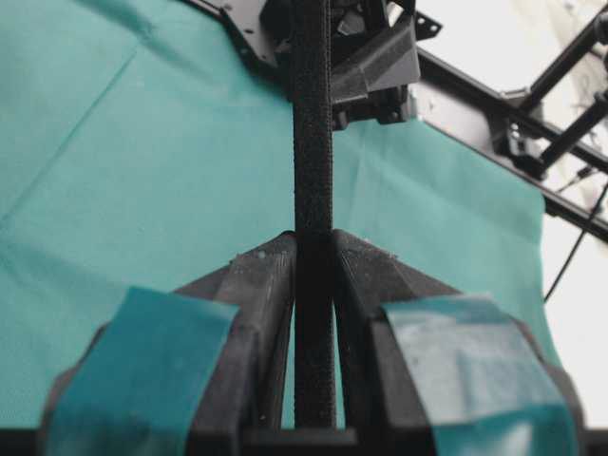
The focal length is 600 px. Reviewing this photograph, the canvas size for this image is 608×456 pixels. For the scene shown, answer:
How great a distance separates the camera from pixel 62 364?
360 millimetres

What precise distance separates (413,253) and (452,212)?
0.114 metres

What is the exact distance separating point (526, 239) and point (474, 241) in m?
0.098

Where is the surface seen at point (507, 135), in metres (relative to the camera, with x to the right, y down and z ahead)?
(0.321, -0.133, 0.908)

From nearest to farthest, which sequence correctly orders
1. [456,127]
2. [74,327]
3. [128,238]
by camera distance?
[74,327], [128,238], [456,127]

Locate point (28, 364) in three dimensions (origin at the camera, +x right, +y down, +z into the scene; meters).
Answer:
(-0.155, 0.082, 0.350)

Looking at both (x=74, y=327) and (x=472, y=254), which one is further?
(x=472, y=254)

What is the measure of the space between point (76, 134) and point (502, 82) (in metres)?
0.834

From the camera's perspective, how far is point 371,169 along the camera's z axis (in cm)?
66.2

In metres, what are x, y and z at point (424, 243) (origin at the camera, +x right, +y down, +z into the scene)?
(0.132, 0.020, 0.615)

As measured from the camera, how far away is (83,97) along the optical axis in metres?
0.522

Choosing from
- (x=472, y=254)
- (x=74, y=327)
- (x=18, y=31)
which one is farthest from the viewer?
(x=472, y=254)

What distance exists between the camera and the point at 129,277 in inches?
16.64

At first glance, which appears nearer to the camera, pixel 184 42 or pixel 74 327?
pixel 74 327

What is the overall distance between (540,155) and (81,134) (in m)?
0.691

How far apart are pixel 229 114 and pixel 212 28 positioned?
0.466 ft

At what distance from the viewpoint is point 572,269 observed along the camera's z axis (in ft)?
2.396

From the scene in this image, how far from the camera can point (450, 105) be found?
0.883m

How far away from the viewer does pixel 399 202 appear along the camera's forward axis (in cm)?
64.3

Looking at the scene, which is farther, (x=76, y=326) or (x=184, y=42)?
(x=184, y=42)

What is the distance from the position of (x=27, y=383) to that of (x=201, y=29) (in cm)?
45.6

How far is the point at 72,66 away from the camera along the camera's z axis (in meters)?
0.542

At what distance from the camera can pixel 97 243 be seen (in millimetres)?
429
